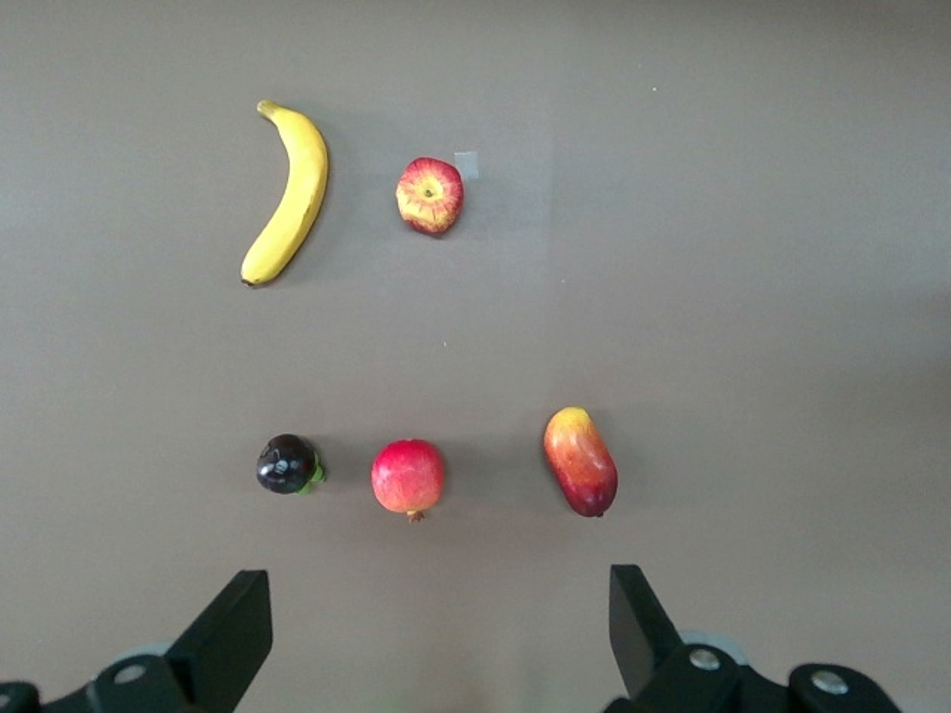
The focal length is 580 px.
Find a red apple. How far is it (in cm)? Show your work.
Location: (431, 181)
Edges: (414, 227), (446, 163)
Span in pixels = sqrt((446 - 414)**2 + (227 - 163)**2) = 72 px
Physical span ~ 7.0 cm
Depth = focal length * physical span / span in pixels = 580 * 7.0 / 72 = 56.4 cm
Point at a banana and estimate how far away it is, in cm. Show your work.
Location: (286, 230)
Edges: (279, 273), (295, 112)
Span in pixels = sqrt((295 - 279)**2 + (273 - 112)**2) = 162 px
Physical span ~ 16.5 cm
Depth = focal length * physical span / span in pixels = 580 * 16.5 / 162 = 59.1 cm
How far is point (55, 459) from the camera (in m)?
0.64
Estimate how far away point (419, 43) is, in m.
0.60
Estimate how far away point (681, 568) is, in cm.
66.8
